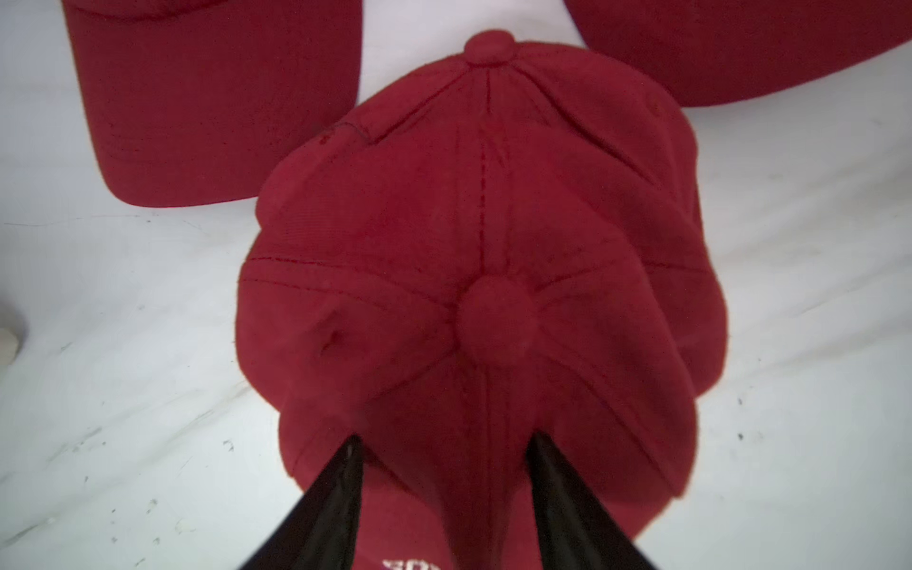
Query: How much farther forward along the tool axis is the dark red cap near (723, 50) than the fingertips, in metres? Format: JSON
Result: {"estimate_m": 0.095}
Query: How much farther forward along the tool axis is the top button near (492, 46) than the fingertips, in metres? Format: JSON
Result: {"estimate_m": 0.055}
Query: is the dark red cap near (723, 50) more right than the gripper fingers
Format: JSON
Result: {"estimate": true}
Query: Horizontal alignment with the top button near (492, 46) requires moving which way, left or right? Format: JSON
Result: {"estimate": "right"}
